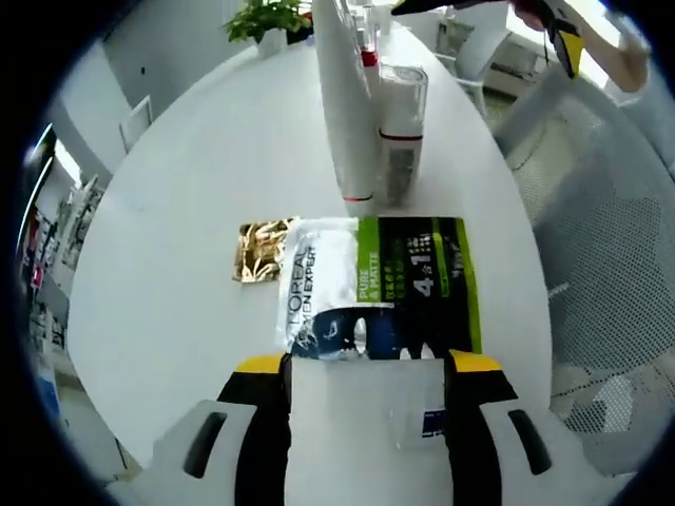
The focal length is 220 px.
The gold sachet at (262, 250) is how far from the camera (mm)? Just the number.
189
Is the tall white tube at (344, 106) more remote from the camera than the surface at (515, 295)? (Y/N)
N
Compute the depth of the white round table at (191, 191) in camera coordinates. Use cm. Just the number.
24.0
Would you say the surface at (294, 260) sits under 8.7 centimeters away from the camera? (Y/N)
N
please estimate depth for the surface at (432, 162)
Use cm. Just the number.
21.5
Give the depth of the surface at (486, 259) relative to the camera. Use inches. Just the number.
6.6
